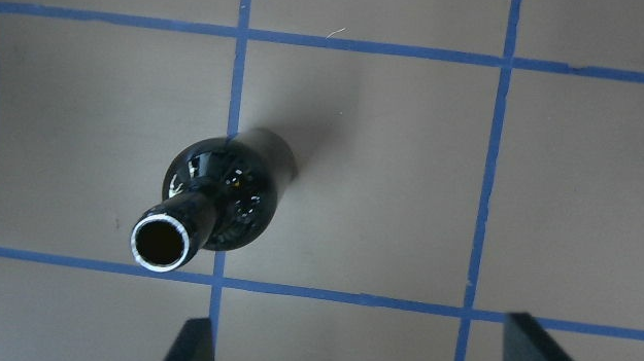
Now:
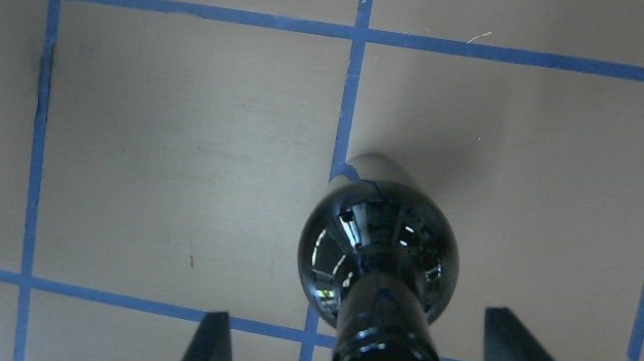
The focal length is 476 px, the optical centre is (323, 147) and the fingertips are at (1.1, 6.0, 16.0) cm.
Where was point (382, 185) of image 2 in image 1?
[230, 143]
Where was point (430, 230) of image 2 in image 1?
[254, 174]
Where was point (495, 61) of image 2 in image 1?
[349, 51]
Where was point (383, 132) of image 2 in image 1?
[265, 110]
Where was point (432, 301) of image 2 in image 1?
[252, 219]
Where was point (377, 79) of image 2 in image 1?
[258, 69]
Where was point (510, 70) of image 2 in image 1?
[362, 58]
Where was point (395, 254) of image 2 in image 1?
[219, 185]
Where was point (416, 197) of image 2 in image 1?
[249, 152]
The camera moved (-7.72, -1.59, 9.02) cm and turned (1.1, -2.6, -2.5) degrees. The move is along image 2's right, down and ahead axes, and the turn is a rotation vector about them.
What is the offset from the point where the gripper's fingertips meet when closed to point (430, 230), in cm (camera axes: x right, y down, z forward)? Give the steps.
In image 1: (254, 174)
Lens distortion: small
Without the rotation = (254, 174) rotated by (-1.1, 2.6, 2.5) degrees = (275, 180)
Shift in x = 275 − 430 = -155 px
Pixels from centre = 275 − 323 = -48 px
Depth = (focal length × move right − pixels from centre × move ahead) / shift = (476 × (-7.72) − (-48) × 9.02) / (-155) = (-3674.72 − (-432.96)) / (-155) = -3241.76 / (-155) = 20.9 cm
Right of the camera = (x − centre x) × depth / focal length = (430 − 323) × 20.9 / 476 = 4.7 cm
Down from the camera = (y − centre y) × depth / focal length = (230 − 147) × 20.9 / 476 = 3.6 cm
Offset = (right, down, depth) − fingertips = (4.7, 3.6, 20.9) − (1.1, 6.0, 16.0) = (3.6, -2.4, 4.9) cm
Between the fingers? no
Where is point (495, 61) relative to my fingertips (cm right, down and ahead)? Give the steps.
In image 1: (349, 51)
Lens distortion: small
Without the rotation = (349, 51) rotated by (-1.1, 2.6, 2.5) degrees = (375, 62)
Shift in x = 375 − 495 = -120 px
Pixels from centre = 375 − 323 = 52 px
Depth = (focal length × move right − pixels from centre × move ahead) / shift = (476 × (-7.72) − 52 × 9.02) / (-120) = (-3674.72 − 469.04) / (-120) = -4143.76 / (-120) = 34.5 cm
Right of the camera = (x − centre x) × depth / focal length = (495 − 323) × 34.5 / 476 = 12.5 cm
Down from the camera = (y − centre y) × depth / focal length = (61 − 147) × 34.5 / 476 = -6.2 cm
Offset = (right, down, depth) − fingertips = (12.5, -6.2, 34.5) − (1.1, 6.0, 16.0) = (11.4, -12.2, 18.5) cm
Between the fingers? no
